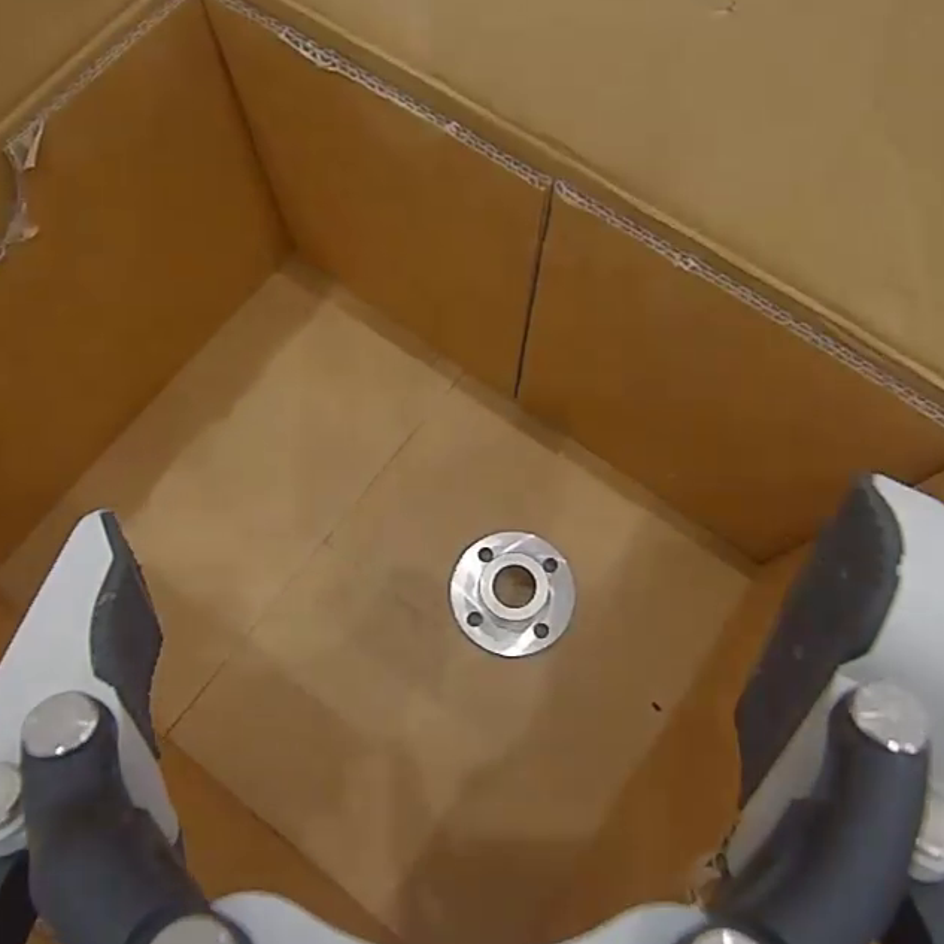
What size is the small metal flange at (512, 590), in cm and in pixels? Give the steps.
Physical span: about 5.7 cm
Edge pixels: (512, 531), (512, 656)
Apparent span = 656 - 531 = 125 px
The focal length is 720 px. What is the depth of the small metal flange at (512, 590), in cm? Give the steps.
Distance = focal length * physical span / apparent span = 720 * 5.7 / 125 = 32.8 cm
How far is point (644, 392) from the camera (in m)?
0.27
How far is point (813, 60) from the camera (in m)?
0.16
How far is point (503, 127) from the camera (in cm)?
21.1
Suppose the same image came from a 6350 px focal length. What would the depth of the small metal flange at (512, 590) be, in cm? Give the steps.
Distance = focal length * physical span / apparent span = 6350 * 5.7 / 125 = 289.6 cm
